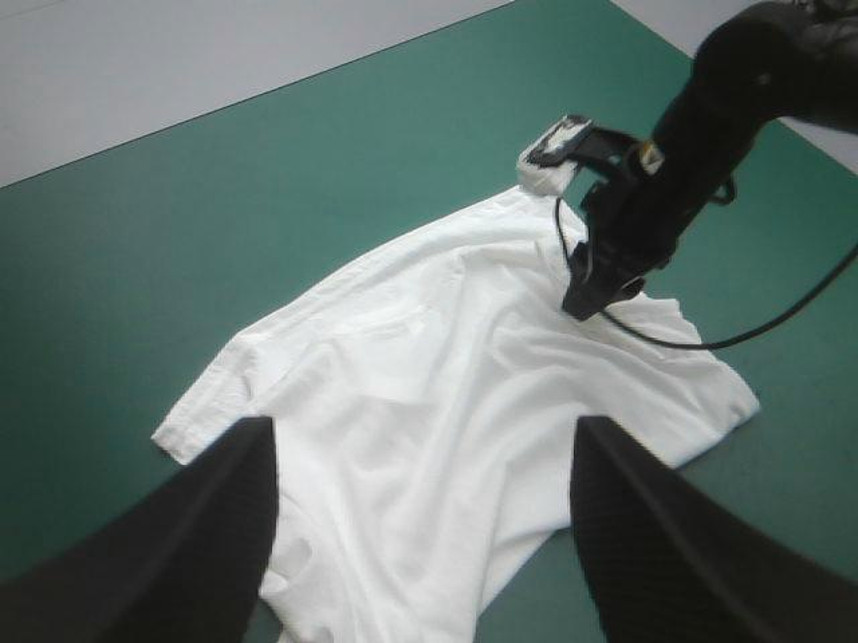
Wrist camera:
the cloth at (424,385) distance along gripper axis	38.6 centimetres
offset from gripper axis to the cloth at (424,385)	right: 0.2 centimetres; down: 19.9 centimetres
